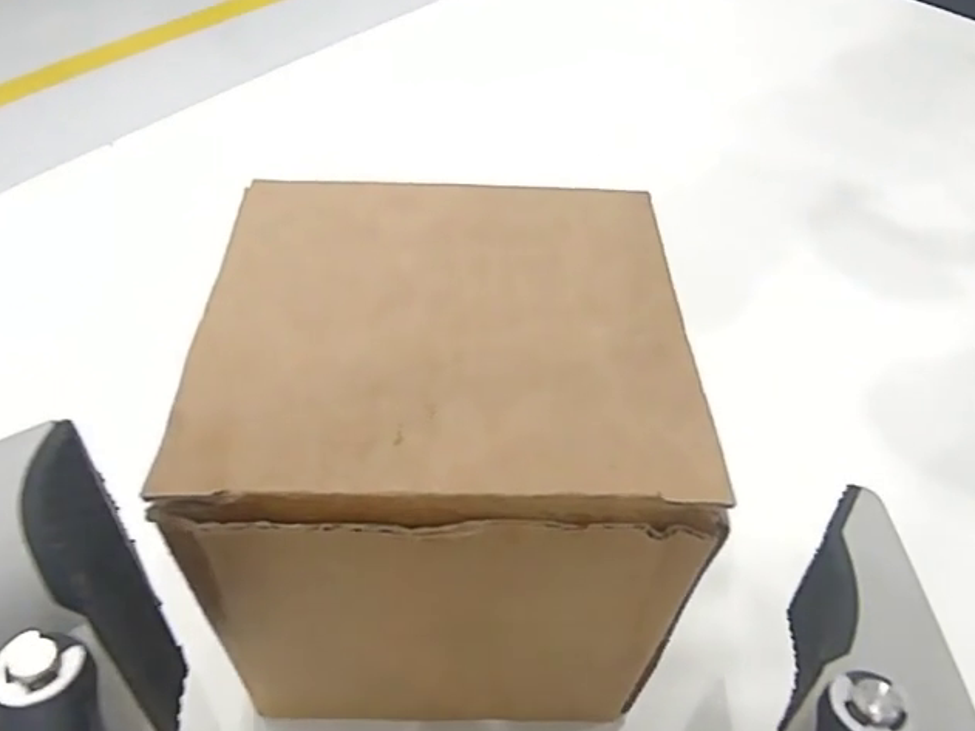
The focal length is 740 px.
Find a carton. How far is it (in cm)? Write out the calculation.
Pixel: (442, 453)
Endpoints: (159, 446), (723, 461)
Size in pixels = sqrt((723 - 159)^2 + (461 - 446)^2) = 564 px
Real size: about 8.1 cm
Depth = focal length * real size / size in pixels = 740 * 8.1 / 564 = 10.6 cm
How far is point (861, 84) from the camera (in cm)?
35.3
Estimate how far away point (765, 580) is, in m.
0.19
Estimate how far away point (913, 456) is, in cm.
21.3
